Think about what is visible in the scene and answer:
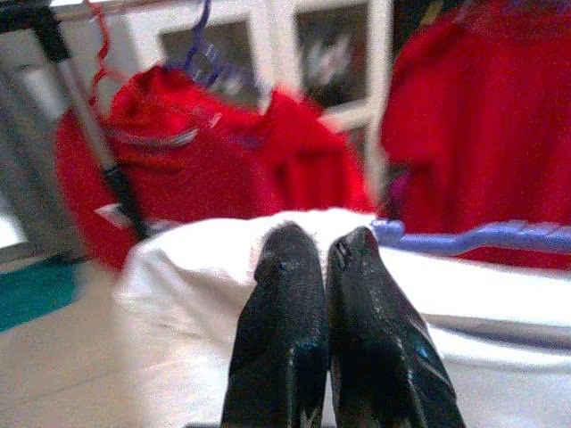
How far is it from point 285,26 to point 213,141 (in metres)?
0.749

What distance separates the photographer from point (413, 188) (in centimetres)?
76.8

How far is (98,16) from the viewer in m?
0.358

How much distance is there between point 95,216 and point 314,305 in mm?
550

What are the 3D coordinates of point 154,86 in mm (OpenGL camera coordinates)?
(-167, 159, -449)

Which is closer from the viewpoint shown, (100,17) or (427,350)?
(427,350)

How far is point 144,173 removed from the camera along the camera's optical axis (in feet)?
1.474

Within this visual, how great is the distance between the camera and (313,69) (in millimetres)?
1101

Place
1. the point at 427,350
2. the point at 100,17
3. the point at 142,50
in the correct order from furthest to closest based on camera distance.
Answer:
the point at 142,50
the point at 100,17
the point at 427,350

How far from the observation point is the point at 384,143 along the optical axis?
0.702 metres

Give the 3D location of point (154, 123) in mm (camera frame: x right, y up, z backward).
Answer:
(-156, 106, -420)

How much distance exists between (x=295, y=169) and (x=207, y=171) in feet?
0.321

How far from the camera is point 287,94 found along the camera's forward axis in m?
0.390

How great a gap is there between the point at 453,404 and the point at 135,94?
492mm

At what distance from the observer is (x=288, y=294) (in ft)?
0.212

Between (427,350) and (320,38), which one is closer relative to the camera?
(427,350)

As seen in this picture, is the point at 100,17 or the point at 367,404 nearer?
the point at 367,404

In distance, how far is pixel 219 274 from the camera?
0.356 feet

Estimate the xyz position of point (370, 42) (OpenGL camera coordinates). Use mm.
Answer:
(245, 515, -1073)

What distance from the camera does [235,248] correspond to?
0.106 m

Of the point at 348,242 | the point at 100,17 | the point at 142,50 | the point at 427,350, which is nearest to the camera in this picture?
the point at 427,350

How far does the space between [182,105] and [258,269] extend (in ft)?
1.404

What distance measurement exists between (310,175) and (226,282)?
0.309 meters
